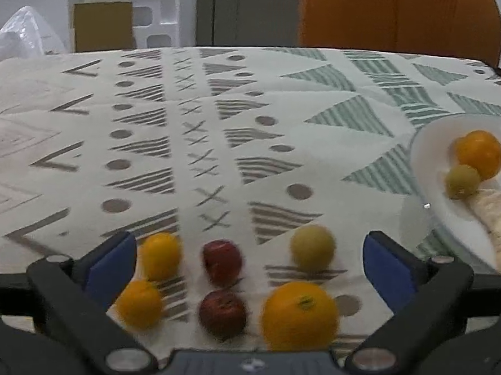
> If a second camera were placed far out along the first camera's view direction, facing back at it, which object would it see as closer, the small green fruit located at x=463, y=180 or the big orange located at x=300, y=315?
the small green fruit
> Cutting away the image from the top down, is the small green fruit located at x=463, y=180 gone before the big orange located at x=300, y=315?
yes
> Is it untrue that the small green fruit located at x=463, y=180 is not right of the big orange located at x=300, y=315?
yes
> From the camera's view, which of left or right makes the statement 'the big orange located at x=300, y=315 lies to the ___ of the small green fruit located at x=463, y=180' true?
left
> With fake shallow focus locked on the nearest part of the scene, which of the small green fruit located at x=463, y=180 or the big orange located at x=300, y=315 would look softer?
the small green fruit
